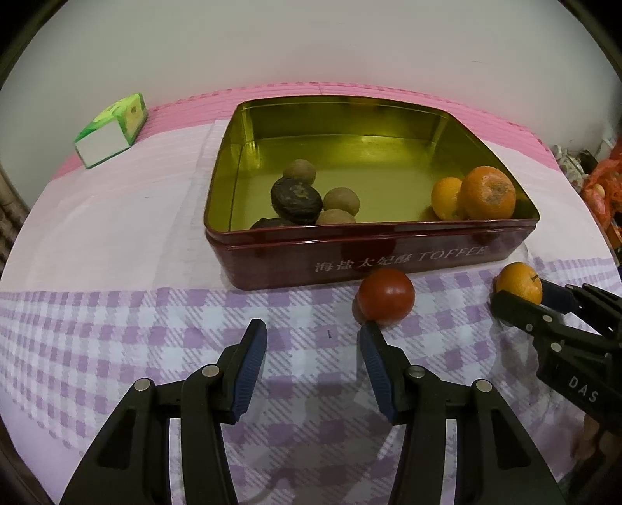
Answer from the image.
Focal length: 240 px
Query: Estimate the camera's range to point (337, 107).
[A] 0.11 m
[B] 0.21 m
[C] 0.41 m
Result: [B]
Query: Estimate the camera's range to the cloth @ (117, 330).
[A] 0.04 m
[B] 0.20 m
[C] 0.07 m
[D] 0.12 m
Result: [D]
Query: Estimate the camera's range to the tomato @ (386, 296).
[A] 0.07 m
[B] 0.20 m
[C] 0.11 m
[D] 0.04 m
Result: [C]
Query: Estimate the camera's range to point (373, 294).
[A] 0.12 m
[B] 0.05 m
[C] 0.08 m
Result: [A]
Query: Estimate the camera's range to point (142, 176).
[A] 0.03 m
[B] 0.21 m
[C] 0.10 m
[D] 0.05 m
Result: [B]
Query: Estimate the camera's range to point (108, 235).
[A] 0.05 m
[B] 0.16 m
[C] 0.09 m
[D] 0.03 m
Result: [B]
